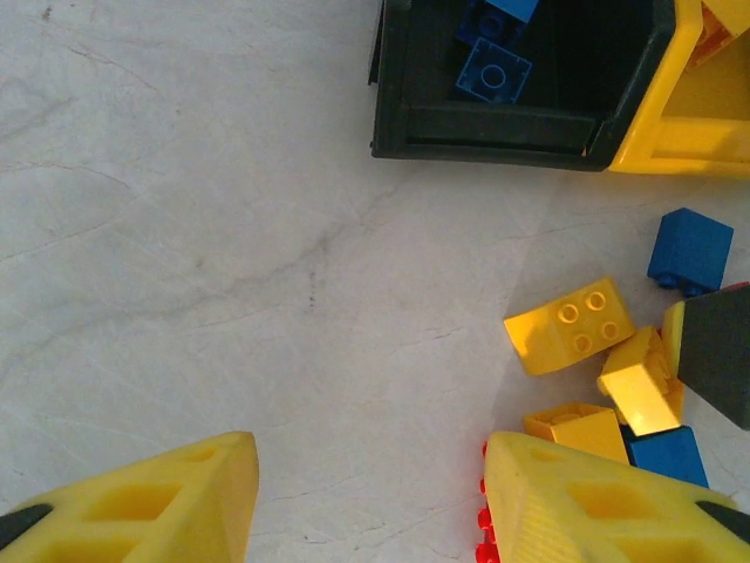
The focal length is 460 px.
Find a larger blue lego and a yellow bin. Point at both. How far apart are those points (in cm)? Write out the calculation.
Larger blue lego: at (498, 22), depth ~ 24.1 cm
Yellow bin: at (691, 123), depth ~ 21.8 cm
Offset in the image plane ~ 10.6 cm
Depth offset = 24.1 - 21.8 = 2.3 cm
Distance = sqrt(offset in the image plane**2 + depth offset**2) = sqrt(10.6**2 + 2.3**2) = 10.8 cm
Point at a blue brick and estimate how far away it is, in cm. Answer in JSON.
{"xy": [670, 454], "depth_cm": 20.9}
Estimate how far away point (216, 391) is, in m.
0.222
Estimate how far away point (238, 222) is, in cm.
23.5
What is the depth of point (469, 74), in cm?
24.0
